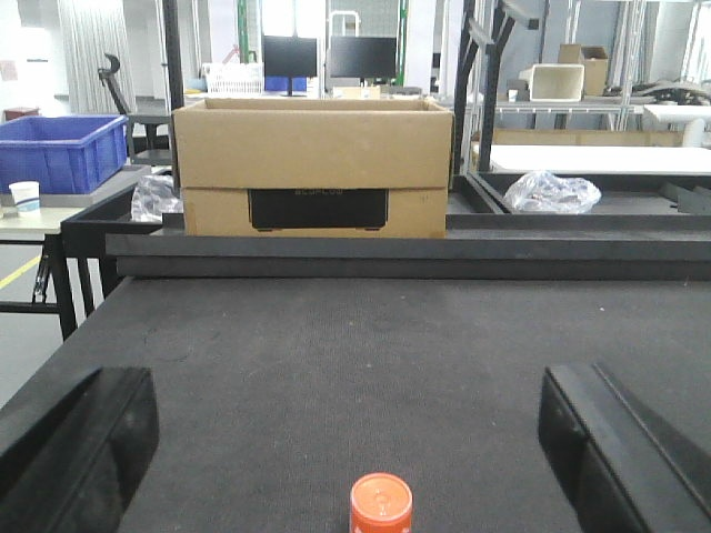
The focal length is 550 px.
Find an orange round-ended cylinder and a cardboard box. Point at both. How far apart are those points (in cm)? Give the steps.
Orange round-ended cylinder: at (381, 499), depth ≈ 40.6 cm
Cardboard box: at (280, 167), depth ≈ 91.7 cm
Difference across the image ≈ 34.4 cm
Depth difference = 91.7 - 40.6 = 51.1 cm
Distance = √(difference across the image² + depth difference²) = √(34.4² + 51.1²) = 61.6 cm
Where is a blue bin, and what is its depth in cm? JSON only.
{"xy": [70, 154], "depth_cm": 145.8}
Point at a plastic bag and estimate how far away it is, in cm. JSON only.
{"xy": [539, 191], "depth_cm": 169.9}
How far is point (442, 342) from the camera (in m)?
0.771
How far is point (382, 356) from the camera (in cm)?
73.3
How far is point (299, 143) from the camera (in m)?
0.907
